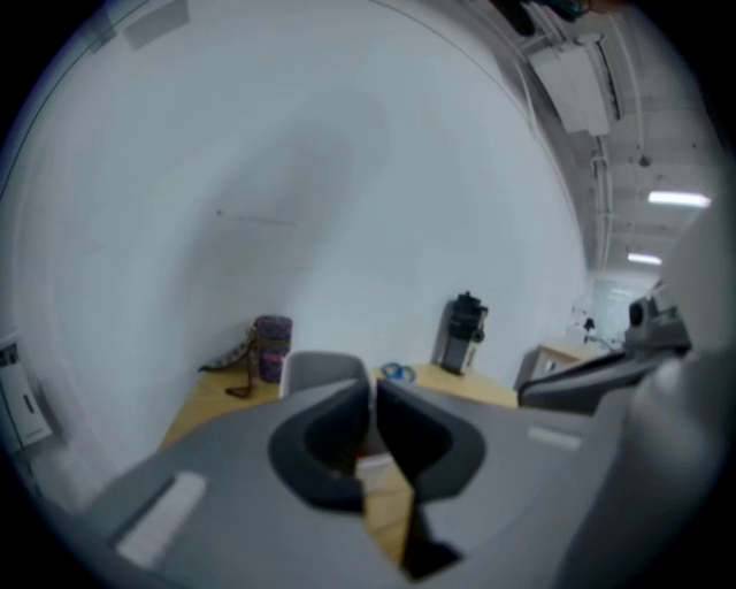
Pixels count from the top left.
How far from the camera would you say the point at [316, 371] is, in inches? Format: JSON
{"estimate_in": 7.5}
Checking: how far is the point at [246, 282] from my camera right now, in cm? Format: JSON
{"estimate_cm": 23.9}
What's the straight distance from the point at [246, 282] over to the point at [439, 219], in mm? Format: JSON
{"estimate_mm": 412}
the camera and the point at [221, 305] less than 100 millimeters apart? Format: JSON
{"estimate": false}
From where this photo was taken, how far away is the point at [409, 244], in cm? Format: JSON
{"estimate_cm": 34.8}
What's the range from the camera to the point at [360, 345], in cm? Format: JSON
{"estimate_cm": 33.6}
